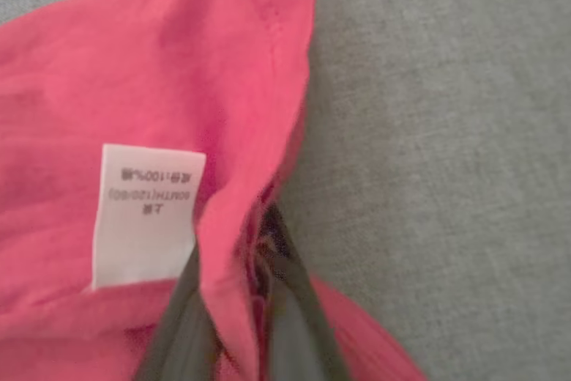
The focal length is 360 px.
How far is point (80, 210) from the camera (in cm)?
9.7
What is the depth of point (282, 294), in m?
0.07
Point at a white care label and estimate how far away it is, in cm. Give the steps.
Pixel: (149, 178)
Endpoints: (140, 280), (155, 148)
Size in the image = sqrt((155 - 140)^2 + (280 - 148)^2) = 133 px
Actual size ≈ 3.3 cm
Depth = focal length * actual size / size in the image = 360 * 3.3 / 133 = 8.9 cm
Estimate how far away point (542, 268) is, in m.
0.10
